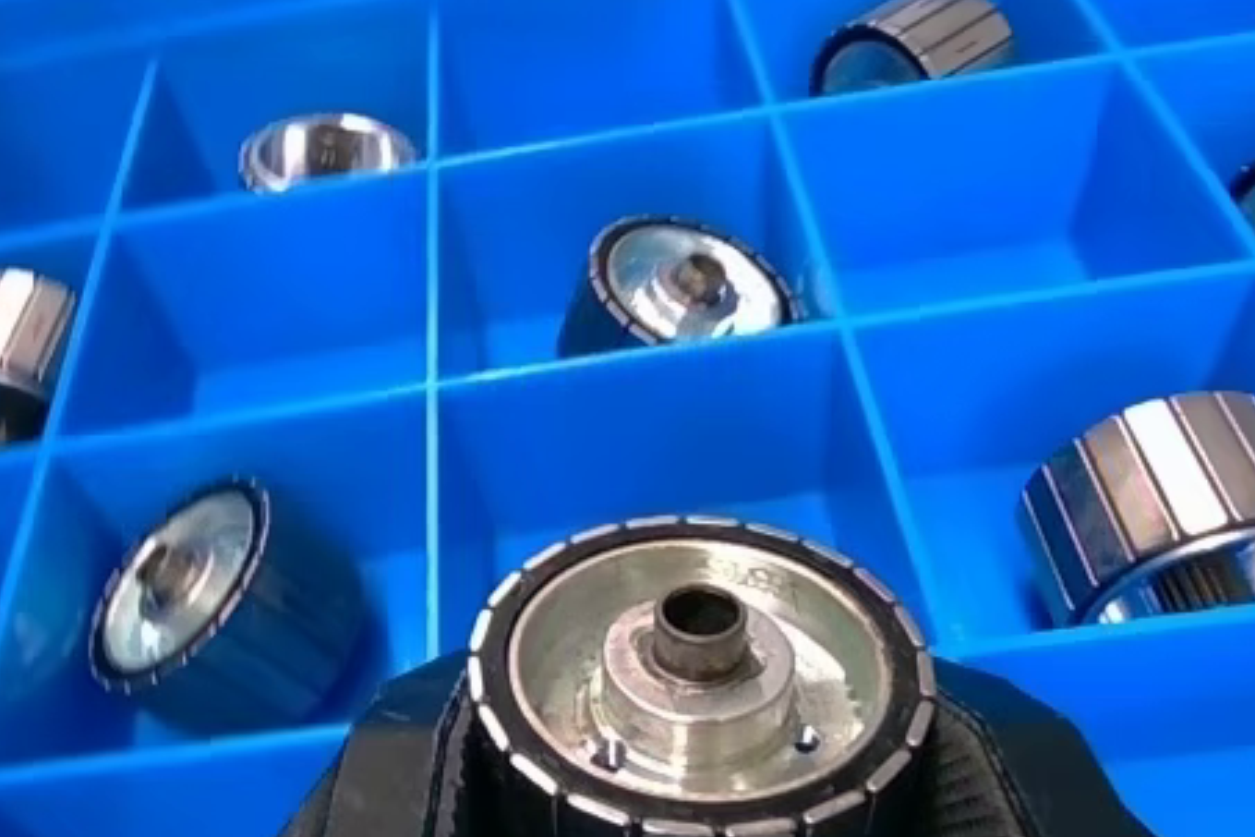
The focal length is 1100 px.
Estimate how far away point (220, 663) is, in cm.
13.3
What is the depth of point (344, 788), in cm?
7.3
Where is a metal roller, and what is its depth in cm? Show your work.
Position in the image: (705, 694)
Edge pixels: (480, 756), (918, 756)
Apparent size = 918 - 480 = 438 px
Real size ≈ 3.1 cm
Distance from the camera = focal length * real size / apparent size = 1100 * 3.1 / 438 = 7.8 cm
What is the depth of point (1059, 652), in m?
0.12
